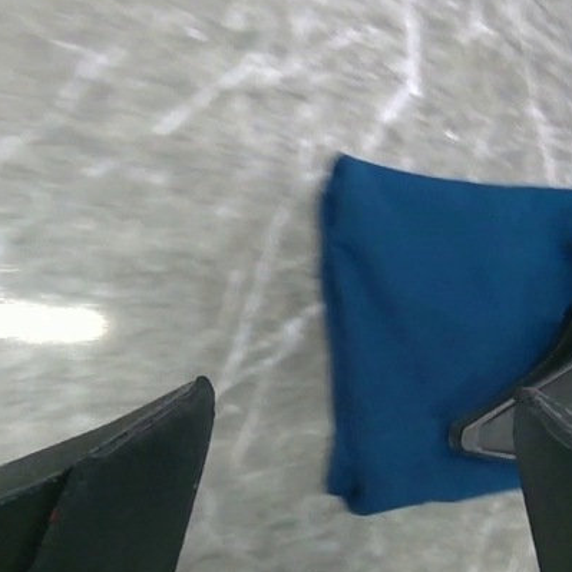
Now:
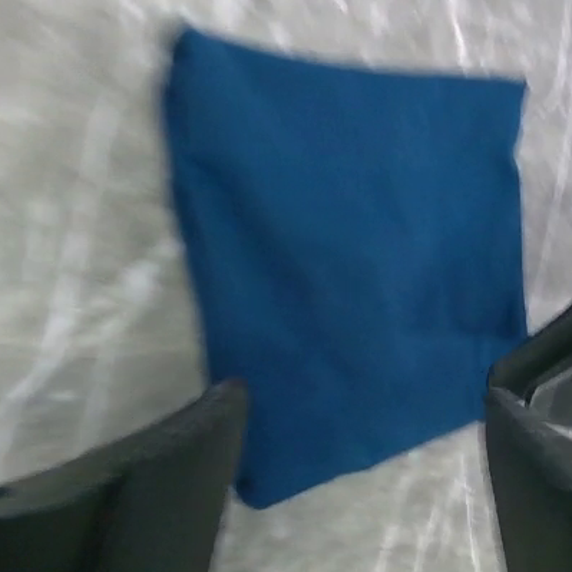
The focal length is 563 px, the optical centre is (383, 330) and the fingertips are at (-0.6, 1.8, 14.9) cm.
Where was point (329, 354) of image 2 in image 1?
[428, 400]
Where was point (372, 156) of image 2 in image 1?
[471, 247]
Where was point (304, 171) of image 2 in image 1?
[419, 255]
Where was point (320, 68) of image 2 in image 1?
[435, 179]
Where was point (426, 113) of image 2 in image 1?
[516, 214]
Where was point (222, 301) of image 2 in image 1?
[350, 350]
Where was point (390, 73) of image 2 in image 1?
[489, 184]
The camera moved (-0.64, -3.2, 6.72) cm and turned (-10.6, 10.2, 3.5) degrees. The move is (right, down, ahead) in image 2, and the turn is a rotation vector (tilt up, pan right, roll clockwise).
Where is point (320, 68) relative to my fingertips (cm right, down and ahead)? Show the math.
In image 1: (435, 179)
Lens distortion: small
With the camera's turn undone = (435, 179) rotated by (10.6, -10.2, -3.5) degrees = (321, 60)
Shift in y = 60 - 68 = -8 px, too small to triangulate
Estimated depth ≈ 28.0 cm
Right of the camera ≈ -3.2 cm
Down from the camera ≈ -13.2 cm
Offset = (right, down, depth) - fingertips = (-3.2, -13.2, 28.0) - (-0.6, 1.8, 14.9) = (-2.6, -15.0, 13.1) cm
Between the fingers? no
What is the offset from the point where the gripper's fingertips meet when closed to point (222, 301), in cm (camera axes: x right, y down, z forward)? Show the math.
In image 1: (350, 350)
Lens distortion: small
With the camera's turn undone = (350, 350) rotated by (10.6, -10.2, -3.5) degrees = (244, 249)
Shift in y = 249 - 301 = -52 px
Pixels from centre = 249 - 330 = -81 px
Depth = (focal length · move down - pixels from centre · move ahead) / shift = (563 · (-3.2) - (-81) · 6.72) / (-52) = (-1801.6 - (-544.32)) / (-52) = -1257.28 / (-52) = 24.2 cm
Right of the camera = (x - centre x) · depth / focal length = (222 - 383) · 24.2 / 563 = -6.9 cm
Down from the camera = (y - centre y) · depth / focal length = (301 - 330) · 24.2 / 563 = -1.2 cm
Offset = (right, down, depth) - fingertips = (-6.9, -1.2, 24.2) - (-0.6, 1.8, 14.9) = (-6.3, -3.0, 9.3) cm
Between the fingers? no
